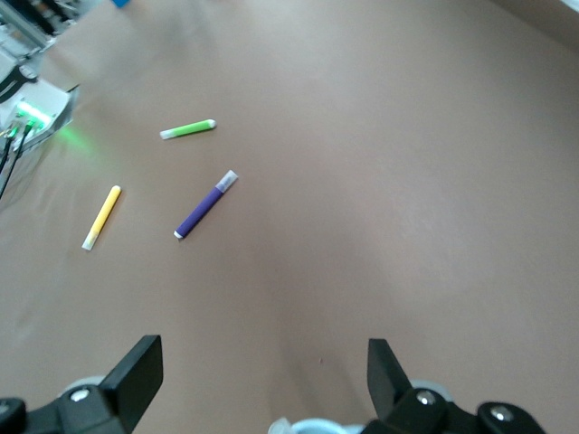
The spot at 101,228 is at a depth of 652 mm.
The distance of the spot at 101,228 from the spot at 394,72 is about 573 mm.
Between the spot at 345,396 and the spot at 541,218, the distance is 249 mm.
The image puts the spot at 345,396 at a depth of 330 mm.
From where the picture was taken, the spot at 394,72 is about 497 mm away.
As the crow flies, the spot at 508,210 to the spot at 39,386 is 680 mm.
